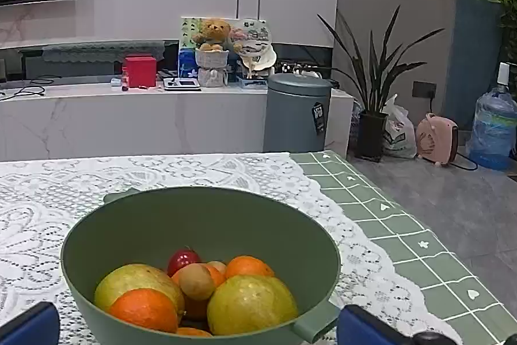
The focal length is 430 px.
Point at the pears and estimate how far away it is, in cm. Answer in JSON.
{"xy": [253, 306], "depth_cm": 28.6}
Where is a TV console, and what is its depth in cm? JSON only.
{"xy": [90, 116], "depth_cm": 167.8}
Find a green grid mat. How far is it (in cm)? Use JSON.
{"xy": [425, 243], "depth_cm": 47.4}
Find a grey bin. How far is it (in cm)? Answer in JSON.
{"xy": [295, 113], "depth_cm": 156.5}
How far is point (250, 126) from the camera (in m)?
1.788
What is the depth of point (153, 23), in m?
1.809
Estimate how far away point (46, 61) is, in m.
1.827
